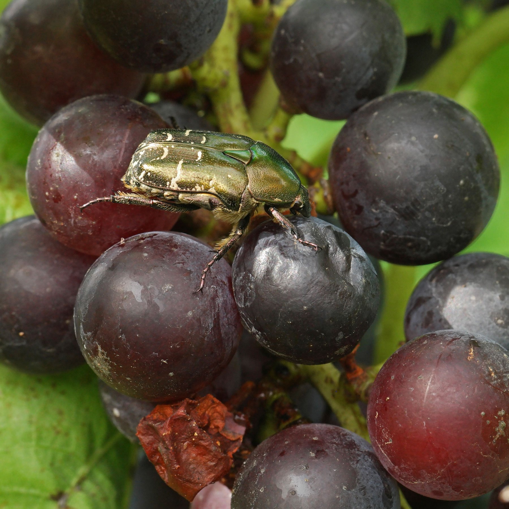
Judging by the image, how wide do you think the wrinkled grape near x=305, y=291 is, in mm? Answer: Roughly 15 mm.
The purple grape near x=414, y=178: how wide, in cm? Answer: Roughly 2 cm.
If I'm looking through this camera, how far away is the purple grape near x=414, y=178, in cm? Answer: Roughly 9 cm.
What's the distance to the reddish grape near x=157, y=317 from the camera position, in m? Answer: Roughly 0.08 m.
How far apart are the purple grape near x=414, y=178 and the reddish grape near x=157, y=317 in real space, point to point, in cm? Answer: Roughly 3 cm.
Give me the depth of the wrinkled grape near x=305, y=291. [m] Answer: Roughly 0.08 m.
